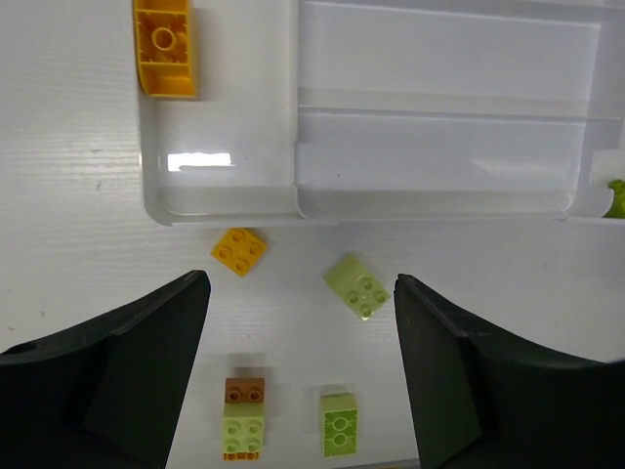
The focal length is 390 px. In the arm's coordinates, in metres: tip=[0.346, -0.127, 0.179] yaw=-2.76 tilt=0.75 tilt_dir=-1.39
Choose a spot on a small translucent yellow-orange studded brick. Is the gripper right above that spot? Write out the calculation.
Small translucent yellow-orange studded brick: pixel (239, 252)
Where the gripper would land: (269, 227)
Error right in the picture ≈ -0.024 m
Error up in the picture ≈ -0.017 m
Picture right, in the arm's axes = (cos(yaw), sin(yaw)) = (cos(-2.76), sin(-2.76)) = (-0.928, -0.372)
Picture up, in the arm's axes = (-sin(yaw), cos(yaw)) = (0.372, -0.928)
Move = error right * picture right + error up * picture up = -0.024 * (-0.928, -0.372) + (-0.017) * (0.372, -0.928) = (0.016, 0.025) m
Goal = tip + move = (0.346, -0.127) + (0.016, 0.025) = (0.362, -0.102) m
Length of the move = sqrt(0.016^2 + 0.025^2) = 0.030 m
Lined up (within 0.02 m)? 0.030 >= 0.02, so no
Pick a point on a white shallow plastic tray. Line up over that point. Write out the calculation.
White shallow plastic tray: pixel (440, 59)
Where the gripper would land: (269, 227)
Error right in the picture ≈ 0.137 m
Error up in the picture ≈ 0.134 m
Picture right, in the arm's axes = (cos(yaw), sin(yaw)) = (cos(-2.76), sin(-2.76)) = (-0.928, -0.372)
Picture up, in the arm's axes = (-sin(yaw), cos(yaw)) = (0.372, -0.928)
Move = error right * picture right + error up * picture up = 0.137 * (-0.928, -0.372) + 0.134 * (0.372, -0.928) = (-0.077, -0.175) m
Goal = tip + move = (0.346, -0.127) + (-0.077, -0.175) = (0.269, -0.302) m
Length of the move = sqrt((-0.077)^2 + (-0.175)^2) = 0.191 m
Lined up to begin with (within 0.02 m)? 0.191 >= 0.02, so no
